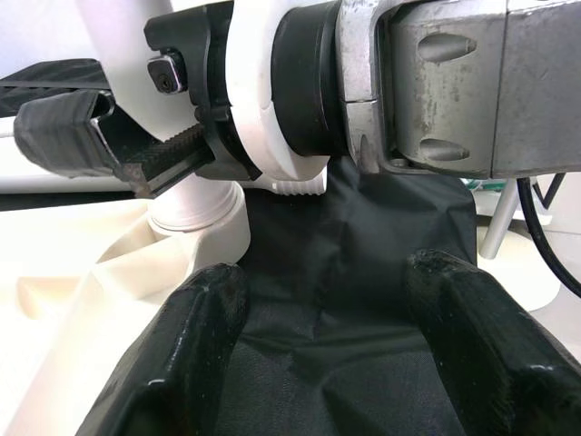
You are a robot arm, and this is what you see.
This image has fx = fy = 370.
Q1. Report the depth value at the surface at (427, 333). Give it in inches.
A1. around 3.4 inches

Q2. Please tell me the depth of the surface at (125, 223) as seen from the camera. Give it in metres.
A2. around 0.208 metres

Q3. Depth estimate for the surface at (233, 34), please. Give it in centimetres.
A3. around 9.2 centimetres

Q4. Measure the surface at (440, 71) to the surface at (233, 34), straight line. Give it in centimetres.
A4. around 5.1 centimetres

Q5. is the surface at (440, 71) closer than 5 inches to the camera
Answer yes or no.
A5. yes

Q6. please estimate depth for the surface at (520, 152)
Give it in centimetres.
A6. around 7.9 centimetres

